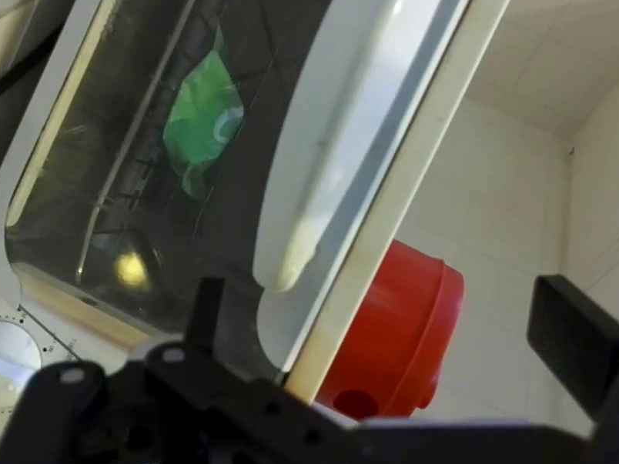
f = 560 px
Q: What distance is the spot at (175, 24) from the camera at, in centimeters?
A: It's about 28.2 cm away.
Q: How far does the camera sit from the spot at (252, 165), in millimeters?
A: It's roughly 303 mm from the lens.
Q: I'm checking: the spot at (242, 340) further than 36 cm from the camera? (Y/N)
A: N
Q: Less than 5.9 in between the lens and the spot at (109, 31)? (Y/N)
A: N
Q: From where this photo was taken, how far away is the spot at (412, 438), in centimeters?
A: That's 9.4 cm.
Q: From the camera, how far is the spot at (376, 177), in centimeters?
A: About 24.3 cm from the camera.
